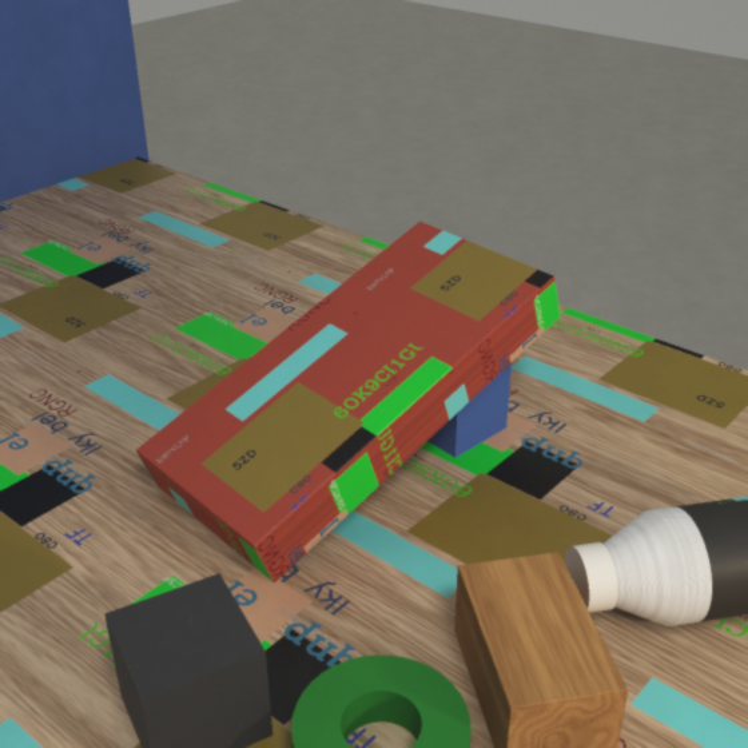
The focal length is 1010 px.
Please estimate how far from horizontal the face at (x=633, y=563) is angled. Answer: 42 deg
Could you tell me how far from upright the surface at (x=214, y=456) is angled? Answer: 72 deg
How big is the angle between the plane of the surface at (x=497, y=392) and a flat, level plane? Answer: 90 deg
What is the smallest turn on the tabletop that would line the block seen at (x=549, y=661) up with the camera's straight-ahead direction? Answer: 10 deg
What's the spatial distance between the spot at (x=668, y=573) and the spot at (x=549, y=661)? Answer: 77 millimetres
